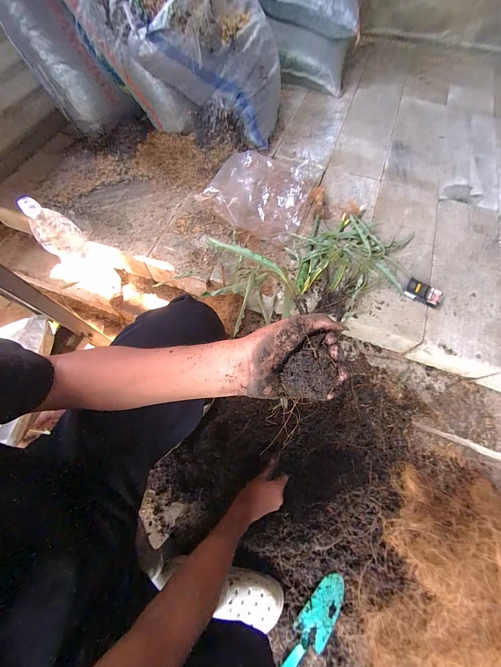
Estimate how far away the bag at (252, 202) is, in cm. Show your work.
Edges: (210, 181), (307, 217)
Physical size: about 33.8 cm
Apparent size = sqrt((307 - 210)^2 + (217 - 181)^2) = 103 px
Focal length: about 260 px
Distance from the camera = focal length * physical size / apparent size = 260 * 33.8 / 103 = 85.3 cm
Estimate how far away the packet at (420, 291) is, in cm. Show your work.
Edges: (406, 285), (441, 302)
Physical size: about 10.9 cm
Apparent size = sqrt((441 - 406)^2 + (302 - 285)^2) = 39 px
Distance from the camera = focal length * physical size / apparent size = 260 * 10.9 / 39 = 72.7 cm
